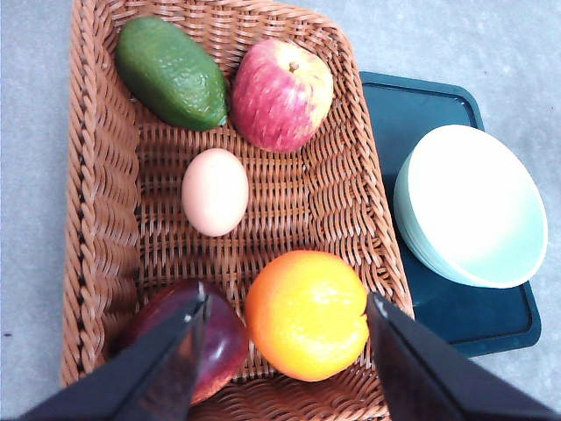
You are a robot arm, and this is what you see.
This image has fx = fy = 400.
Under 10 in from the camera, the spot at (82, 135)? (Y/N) Y
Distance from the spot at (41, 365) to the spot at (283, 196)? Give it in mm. The 3D distance between the spot at (283, 196) and the spot at (41, 365) comes to 189 mm.
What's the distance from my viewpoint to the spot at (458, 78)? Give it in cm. Along the camera's viewing axis, the spot at (458, 78) is 46.2 cm out.
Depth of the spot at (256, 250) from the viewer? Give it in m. The range from the camera to the spot at (256, 250) is 0.291 m.
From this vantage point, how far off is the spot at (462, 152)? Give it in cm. From the viewpoint of this photo, the spot at (462, 152) is 36.5 cm away.
